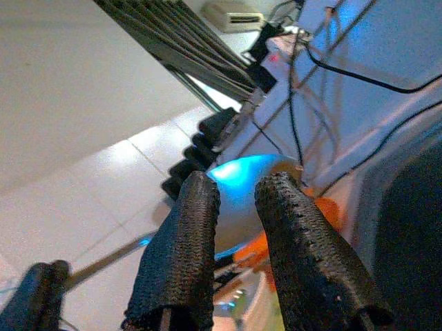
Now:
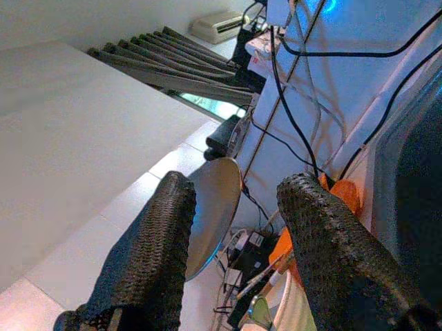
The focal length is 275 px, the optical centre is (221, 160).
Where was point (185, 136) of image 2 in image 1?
[173, 114]
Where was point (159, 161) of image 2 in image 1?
[140, 132]
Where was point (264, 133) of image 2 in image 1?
[260, 132]
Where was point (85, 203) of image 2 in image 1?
[54, 154]
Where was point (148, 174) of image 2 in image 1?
[127, 143]
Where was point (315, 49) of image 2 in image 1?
[334, 65]
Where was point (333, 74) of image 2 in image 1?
[343, 94]
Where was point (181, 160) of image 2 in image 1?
[163, 137]
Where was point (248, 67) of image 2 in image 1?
[262, 64]
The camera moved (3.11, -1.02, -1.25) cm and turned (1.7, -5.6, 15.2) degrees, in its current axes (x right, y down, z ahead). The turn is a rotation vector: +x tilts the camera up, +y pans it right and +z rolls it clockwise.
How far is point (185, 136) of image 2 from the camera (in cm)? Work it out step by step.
Match in image 1: (173, 114)
Lens distortion: small
Without the rotation = (173, 114) rotated by (-1.7, 5.6, -15.2) degrees = (191, 133)
Shift in x = 191 − 185 = 6 px, too small to triangulate
Depth by eye ≈ 128.1 cm
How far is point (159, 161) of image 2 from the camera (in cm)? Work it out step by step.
Match in image 1: (140, 132)
Lens distortion: small
Without the rotation = (140, 132) rotated by (-1.7, 5.6, -15.2) degrees = (165, 159)
Shift in x = 165 − 159 = 6 px, too small to triangulate
Depth by eye ≈ 113.3 cm
